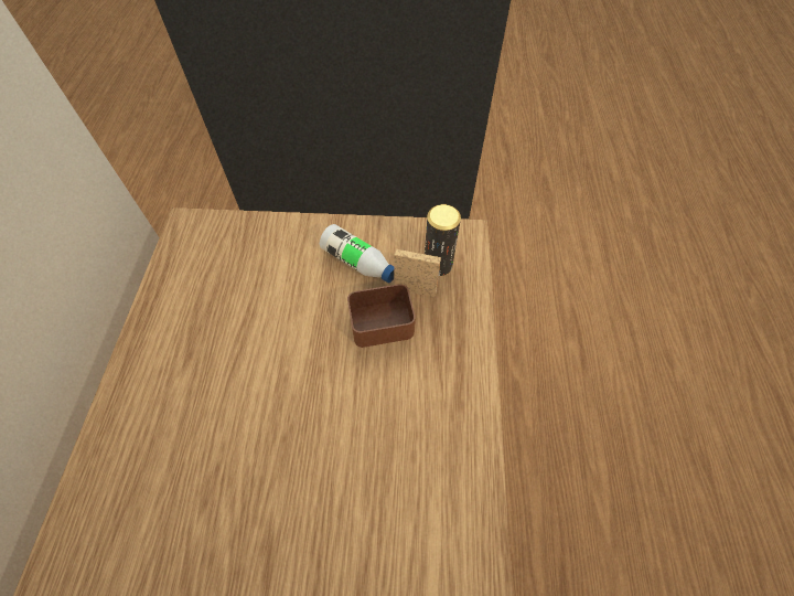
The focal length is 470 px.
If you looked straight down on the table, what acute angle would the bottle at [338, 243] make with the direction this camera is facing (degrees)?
Around 53°.
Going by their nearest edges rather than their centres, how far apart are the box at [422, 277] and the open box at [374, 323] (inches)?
Around 0.8 inches.
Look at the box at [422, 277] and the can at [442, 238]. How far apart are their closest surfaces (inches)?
Around 1.2 inches.
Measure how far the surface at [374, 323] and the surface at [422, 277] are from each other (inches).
Around 4.4 inches.
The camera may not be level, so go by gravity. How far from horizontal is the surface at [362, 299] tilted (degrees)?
Around 90°.
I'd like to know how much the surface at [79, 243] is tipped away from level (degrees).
Around 90°.
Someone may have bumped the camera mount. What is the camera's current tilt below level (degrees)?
Around 58°.
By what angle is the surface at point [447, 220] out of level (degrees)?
Around 1°.
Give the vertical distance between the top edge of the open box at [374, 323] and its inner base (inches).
Around 1.9 inches.
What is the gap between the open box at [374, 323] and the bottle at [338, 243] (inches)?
Around 1.0 inches.
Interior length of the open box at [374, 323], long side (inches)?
Around 3.8 inches.
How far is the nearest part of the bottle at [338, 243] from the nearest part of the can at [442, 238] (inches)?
Around 2.1 inches.
